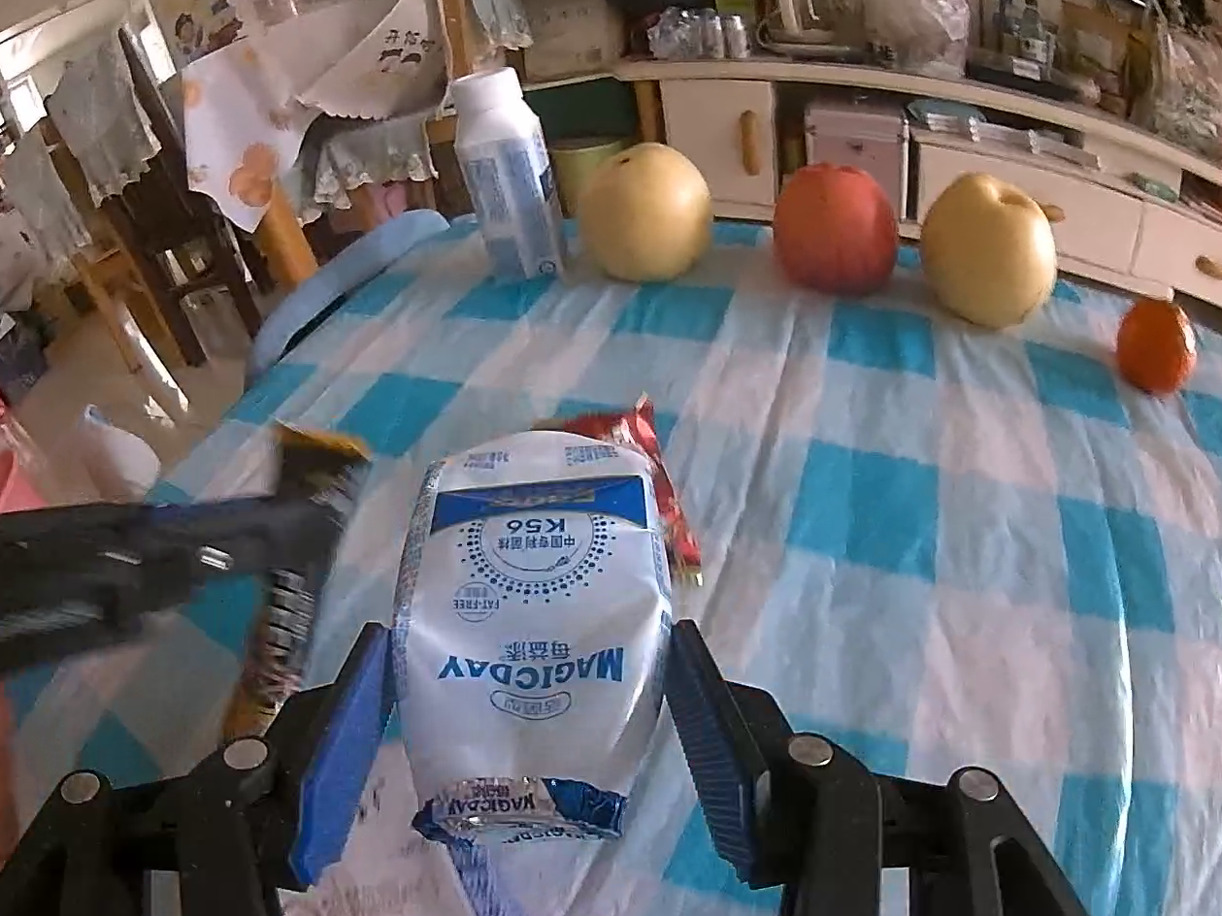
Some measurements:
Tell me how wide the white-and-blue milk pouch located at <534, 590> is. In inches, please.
Somewhere near 2 inches.
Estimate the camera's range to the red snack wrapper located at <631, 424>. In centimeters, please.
The camera is 21 centimeters from the red snack wrapper located at <631, 424>.
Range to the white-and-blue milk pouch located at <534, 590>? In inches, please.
Estimated at 4 inches.
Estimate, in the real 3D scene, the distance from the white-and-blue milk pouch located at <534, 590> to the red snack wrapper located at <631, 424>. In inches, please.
Approximately 5 inches.
